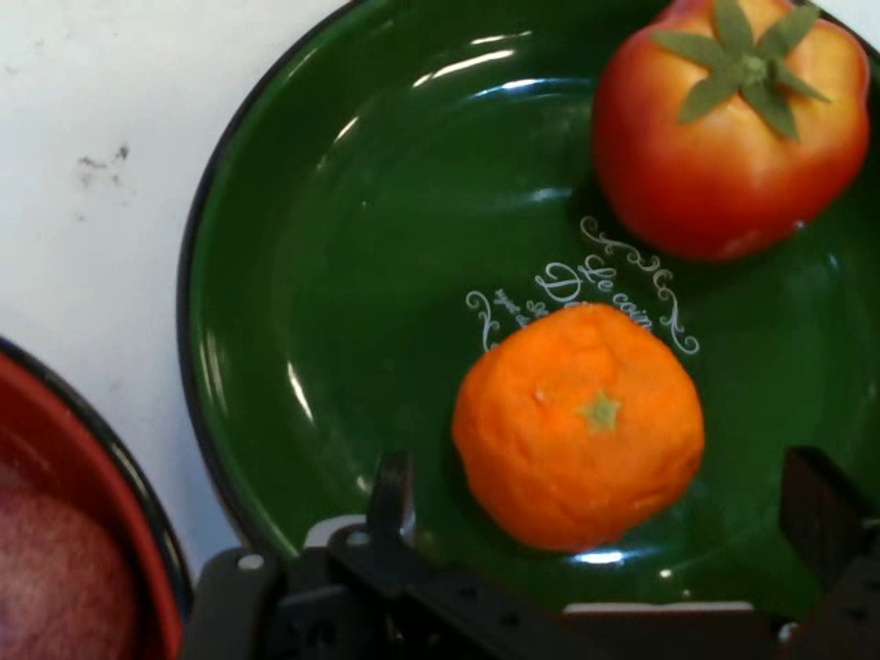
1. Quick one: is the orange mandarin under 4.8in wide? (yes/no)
Yes
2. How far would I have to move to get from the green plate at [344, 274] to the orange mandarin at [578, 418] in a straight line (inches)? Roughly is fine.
4in
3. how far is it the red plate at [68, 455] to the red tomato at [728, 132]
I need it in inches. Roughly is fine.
7in
